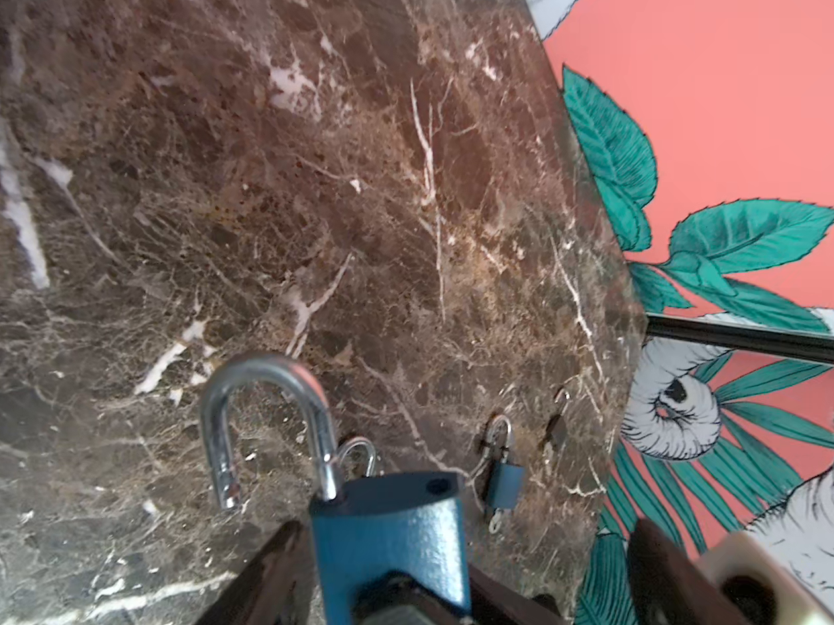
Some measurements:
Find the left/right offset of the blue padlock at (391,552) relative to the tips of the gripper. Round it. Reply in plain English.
The side-to-side move that centers the gripper on the blue padlock at (391,552) is 2 cm to the left.
